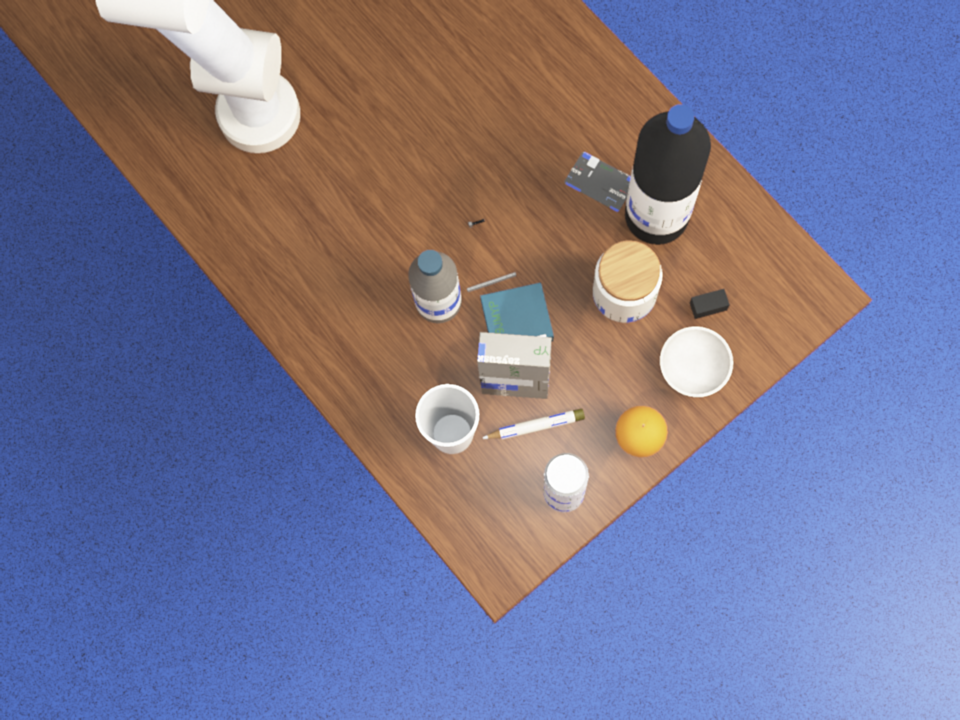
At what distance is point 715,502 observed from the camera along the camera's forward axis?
8.333ft

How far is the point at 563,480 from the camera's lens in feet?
5.447

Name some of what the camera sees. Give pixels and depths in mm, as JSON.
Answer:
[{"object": "box", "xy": [514, 365], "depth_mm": 1670}]

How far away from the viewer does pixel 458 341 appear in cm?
184.9

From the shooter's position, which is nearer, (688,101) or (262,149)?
(262,149)

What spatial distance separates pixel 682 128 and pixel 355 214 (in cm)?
51.8

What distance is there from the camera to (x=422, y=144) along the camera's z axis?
75.77 inches

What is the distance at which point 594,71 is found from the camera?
1.944m

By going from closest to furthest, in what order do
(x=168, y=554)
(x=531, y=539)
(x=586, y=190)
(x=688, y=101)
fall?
(x=531, y=539)
(x=586, y=190)
(x=168, y=554)
(x=688, y=101)

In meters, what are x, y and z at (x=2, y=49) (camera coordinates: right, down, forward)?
(-0.976, -0.635, 2.832)

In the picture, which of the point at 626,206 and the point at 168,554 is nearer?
the point at 626,206

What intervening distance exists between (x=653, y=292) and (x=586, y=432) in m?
0.203

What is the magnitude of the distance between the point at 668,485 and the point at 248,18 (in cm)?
114.0

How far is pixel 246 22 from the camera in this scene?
1983 millimetres

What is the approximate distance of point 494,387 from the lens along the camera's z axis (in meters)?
1.787

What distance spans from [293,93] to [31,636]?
1199 mm

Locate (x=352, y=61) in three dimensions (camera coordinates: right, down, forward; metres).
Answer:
(-0.181, -0.423, 1.961)

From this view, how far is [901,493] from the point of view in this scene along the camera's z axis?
2532 millimetres
